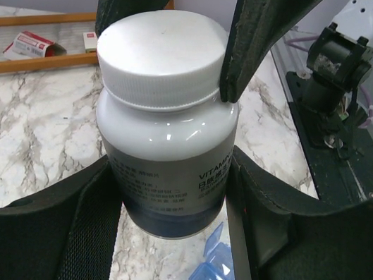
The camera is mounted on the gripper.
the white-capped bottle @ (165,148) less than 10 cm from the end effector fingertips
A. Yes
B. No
A

